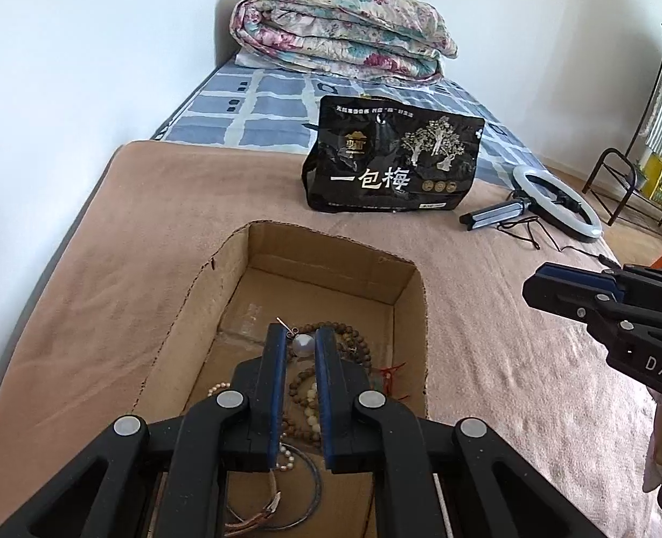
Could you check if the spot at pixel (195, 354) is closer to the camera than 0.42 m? Yes.
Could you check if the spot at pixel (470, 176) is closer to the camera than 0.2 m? No.
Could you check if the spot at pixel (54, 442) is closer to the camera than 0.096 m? No.
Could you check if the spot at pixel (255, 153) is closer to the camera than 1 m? Yes.
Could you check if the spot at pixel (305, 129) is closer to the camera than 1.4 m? Yes.
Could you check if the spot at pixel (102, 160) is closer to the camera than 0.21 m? No.
